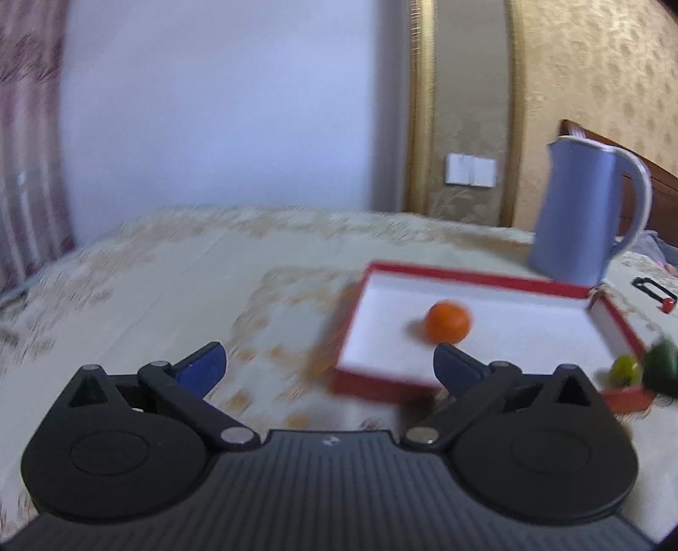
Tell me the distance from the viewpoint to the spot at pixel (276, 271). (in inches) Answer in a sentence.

The spot at pixel (276, 271) sits 16.4 inches from the camera.

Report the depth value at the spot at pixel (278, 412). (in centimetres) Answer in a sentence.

In this image, the depth of the spot at pixel (278, 412) is roughly 20.8 centimetres.

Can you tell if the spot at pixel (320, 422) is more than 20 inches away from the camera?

No.

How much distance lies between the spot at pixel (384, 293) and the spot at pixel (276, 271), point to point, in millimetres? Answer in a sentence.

From the spot at pixel (384, 293) to the spot at pixel (276, 271) it is 146 millimetres.

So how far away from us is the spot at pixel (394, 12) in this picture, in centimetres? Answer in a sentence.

From the viewpoint of this photo, the spot at pixel (394, 12) is 73.7 centimetres away.

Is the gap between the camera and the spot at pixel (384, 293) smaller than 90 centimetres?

Yes.

